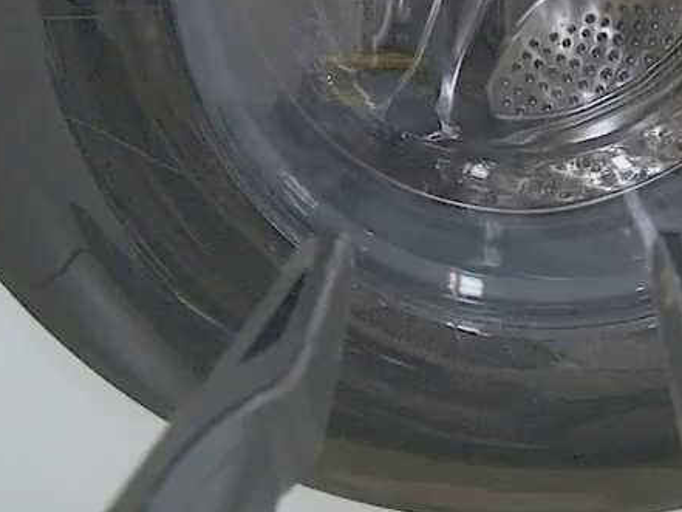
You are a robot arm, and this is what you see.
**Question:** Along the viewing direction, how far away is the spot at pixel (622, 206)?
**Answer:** About 35 cm

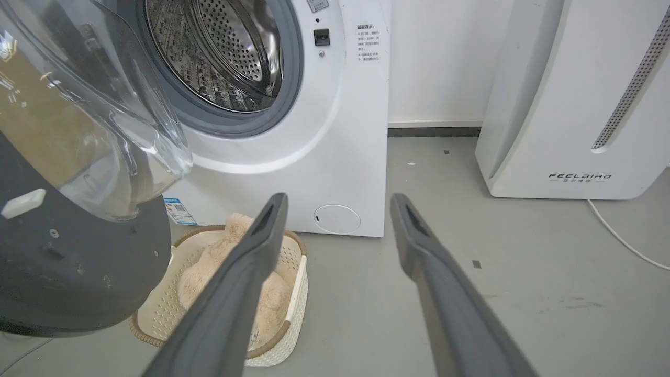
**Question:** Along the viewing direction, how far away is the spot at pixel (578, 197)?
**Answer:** About 66 cm

